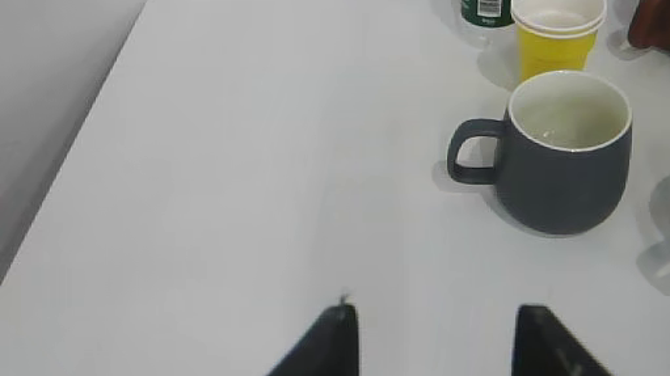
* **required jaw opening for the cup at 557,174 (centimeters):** 9.2
